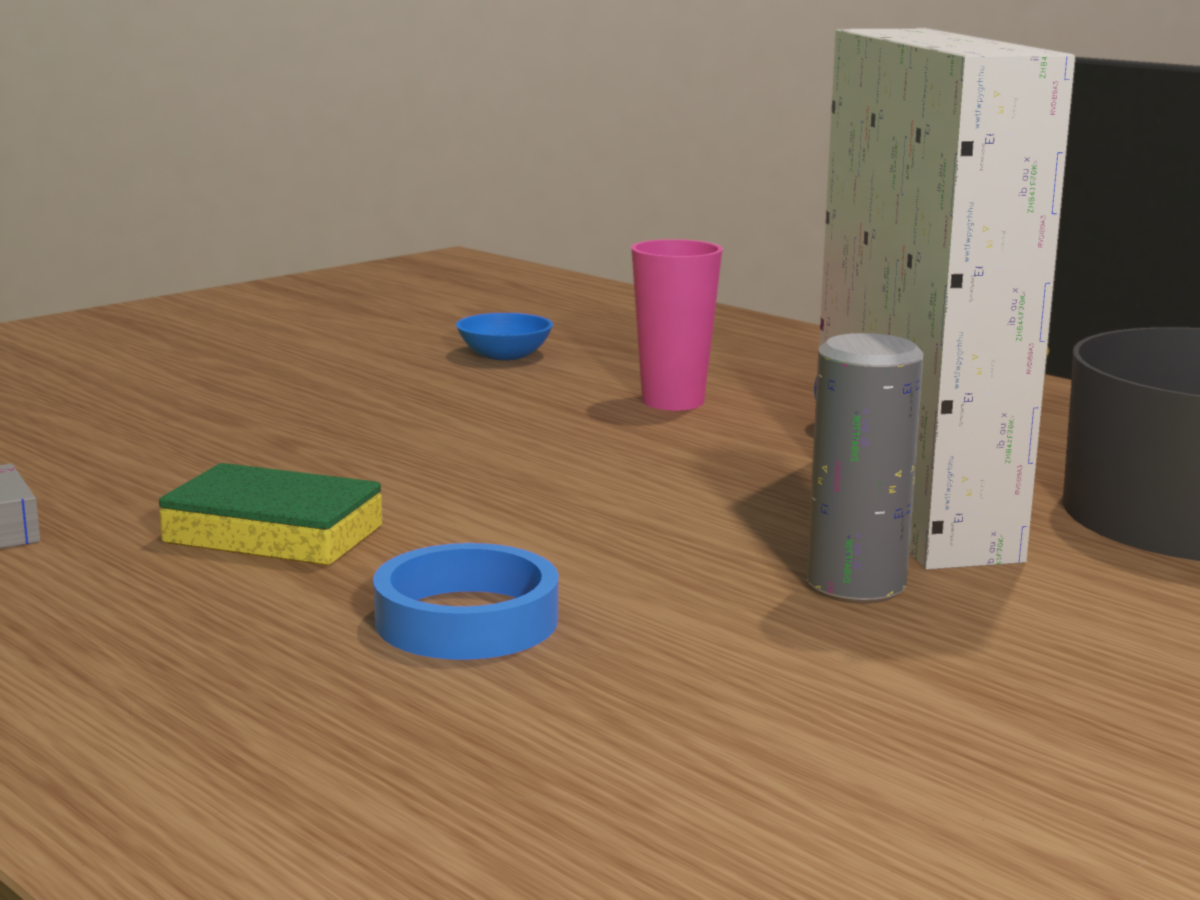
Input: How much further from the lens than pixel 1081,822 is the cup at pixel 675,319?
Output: approx. 51.4 centimeters
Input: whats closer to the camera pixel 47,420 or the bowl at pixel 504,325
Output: pixel 47,420
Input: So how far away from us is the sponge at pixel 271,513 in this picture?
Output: approx. 91.0 centimeters
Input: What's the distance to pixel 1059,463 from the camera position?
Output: approx. 109.4 centimeters
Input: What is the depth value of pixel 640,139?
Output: approx. 391.0 centimeters
